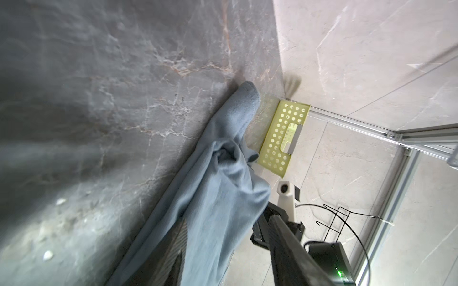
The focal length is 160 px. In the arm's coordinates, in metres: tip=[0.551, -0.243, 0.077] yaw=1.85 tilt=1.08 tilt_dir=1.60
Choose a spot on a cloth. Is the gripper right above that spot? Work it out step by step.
Cloth: pixel (217, 193)
Spot straight below the gripper: (154, 185)
Offset right in the picture: about 0.040 m
Offset up in the picture: about -0.046 m
Picture right, in the arm's axes = (cos(yaw), sin(yaw)) = (cos(1.85), sin(1.85)) = (-0.276, 0.961)
Picture up, in the arm's axes = (-sin(yaw), cos(yaw)) = (-0.961, -0.276)
Move = offset right * picture right + offset up * picture up = 0.040 * (-0.276, 0.961) + (-0.046) * (-0.961, -0.276) = (0.033, 0.051) m
New position = tip + move = (0.551, -0.243) + (0.033, 0.051) = (0.584, -0.192) m
Length of the move = sqrt(0.033^2 + 0.051^2) = 0.061 m
Lined up (within 0.02 m)? 0.061 >= 0.02, so no
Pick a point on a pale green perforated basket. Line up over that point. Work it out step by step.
Pale green perforated basket: pixel (291, 112)
Spot straight below the gripper: (154, 185)
Offset right in the picture: about 0.389 m
Offset up in the picture: about -0.134 m (as if seen from straight overhead; perspective puts the point's pixel above the landing spot)
Picture right, in the arm's axes = (cos(yaw), sin(yaw)) = (cos(1.85), sin(1.85)) = (-0.276, 0.961)
Picture up, in the arm's axes = (-sin(yaw), cos(yaw)) = (-0.961, -0.276)
Move = offset right * picture right + offset up * picture up = 0.389 * (-0.276, 0.961) + (-0.134) * (-0.961, -0.276) = (0.021, 0.411) m
New position = tip + move = (0.551, -0.243) + (0.021, 0.411) = (0.572, 0.168) m
Length of the move = sqrt(0.021^2 + 0.411^2) = 0.412 m
Lined up already (within 0.02 m)? 0.412 >= 0.02, so no
